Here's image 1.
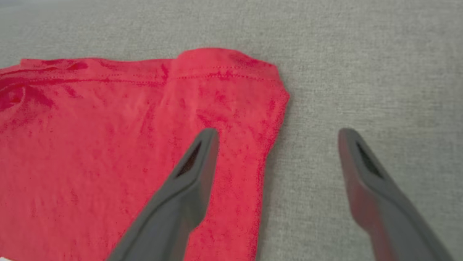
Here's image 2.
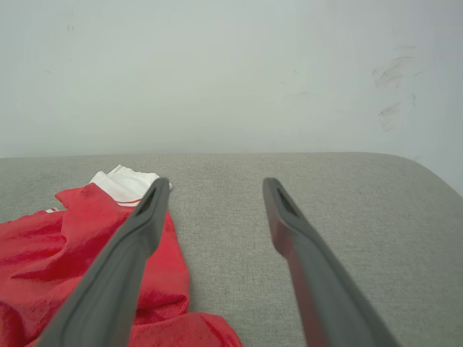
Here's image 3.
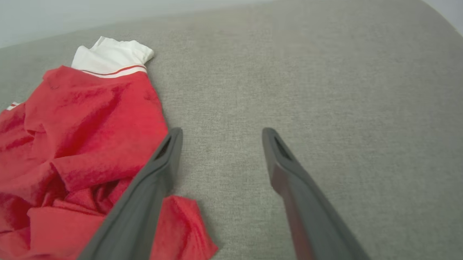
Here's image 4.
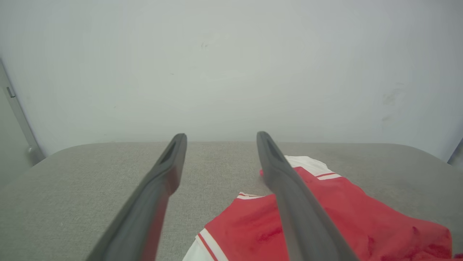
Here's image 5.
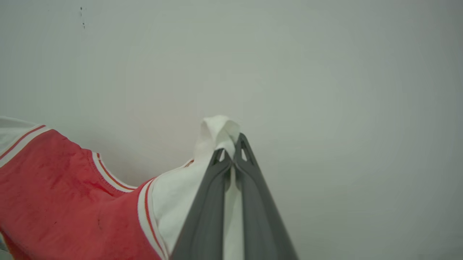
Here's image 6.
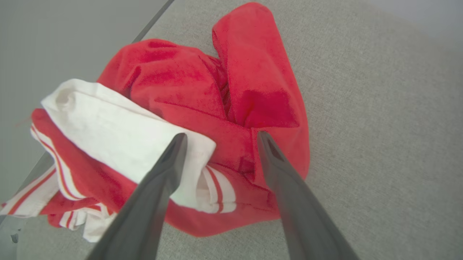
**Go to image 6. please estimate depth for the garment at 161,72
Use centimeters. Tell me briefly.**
The garment at 161,72 appears at a camera distance of 14.6 cm.

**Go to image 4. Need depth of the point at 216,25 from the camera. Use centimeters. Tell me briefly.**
The z-distance from the camera to the point at 216,25 is 54.2 cm.

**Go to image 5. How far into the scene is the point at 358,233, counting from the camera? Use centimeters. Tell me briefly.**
The z-distance from the camera to the point at 358,233 is 30.3 cm.

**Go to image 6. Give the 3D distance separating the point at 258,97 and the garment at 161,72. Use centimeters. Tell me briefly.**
The real-world distance between the point at 258,97 and the garment at 161,72 is approximately 8.3 cm.

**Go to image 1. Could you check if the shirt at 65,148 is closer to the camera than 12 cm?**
No.

